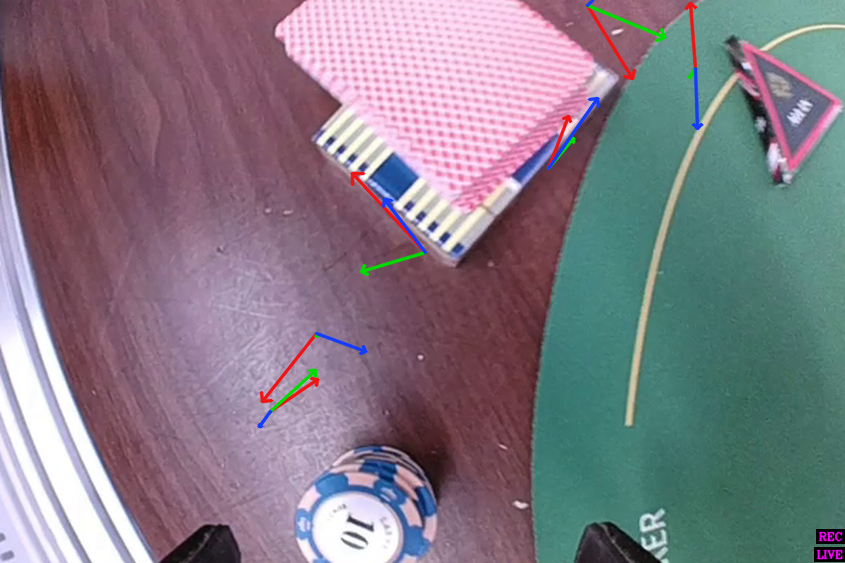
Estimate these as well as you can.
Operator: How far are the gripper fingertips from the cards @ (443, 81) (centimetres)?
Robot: I estimate 13.0 cm.
